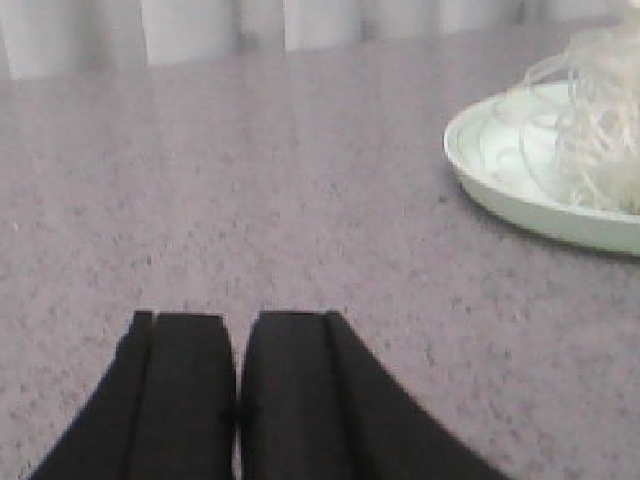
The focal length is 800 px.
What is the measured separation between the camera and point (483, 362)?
272mm

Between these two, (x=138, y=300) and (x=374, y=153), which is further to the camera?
(x=374, y=153)

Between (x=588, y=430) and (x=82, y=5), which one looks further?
(x=82, y=5)

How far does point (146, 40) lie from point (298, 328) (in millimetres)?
609

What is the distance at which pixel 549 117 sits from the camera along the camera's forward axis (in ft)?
1.511

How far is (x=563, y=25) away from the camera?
2.236 feet

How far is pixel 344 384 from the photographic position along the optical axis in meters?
0.097

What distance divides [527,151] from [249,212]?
15.0cm

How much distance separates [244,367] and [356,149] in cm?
36.1

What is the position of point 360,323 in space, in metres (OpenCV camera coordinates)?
(0.015, 0.030, 0.298)

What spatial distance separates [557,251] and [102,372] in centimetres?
18.6

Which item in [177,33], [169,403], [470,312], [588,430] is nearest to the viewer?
[169,403]

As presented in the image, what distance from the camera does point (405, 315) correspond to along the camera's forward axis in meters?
0.302

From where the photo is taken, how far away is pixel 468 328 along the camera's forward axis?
0.956 feet

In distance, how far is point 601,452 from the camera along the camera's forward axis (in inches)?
9.22

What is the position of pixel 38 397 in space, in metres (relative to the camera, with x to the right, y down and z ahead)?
(-0.095, 0.053, 0.269)

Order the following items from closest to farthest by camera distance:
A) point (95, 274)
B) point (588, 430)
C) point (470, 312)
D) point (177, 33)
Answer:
1. point (588, 430)
2. point (470, 312)
3. point (95, 274)
4. point (177, 33)

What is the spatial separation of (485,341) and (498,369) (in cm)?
1.6

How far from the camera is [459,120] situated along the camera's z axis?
0.425 metres

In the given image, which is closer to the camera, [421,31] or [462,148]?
[462,148]

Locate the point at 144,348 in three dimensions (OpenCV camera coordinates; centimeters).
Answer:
(-2.2, 1.4, 10.3)

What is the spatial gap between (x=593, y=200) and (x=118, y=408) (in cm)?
29.3

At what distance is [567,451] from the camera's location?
0.772 feet
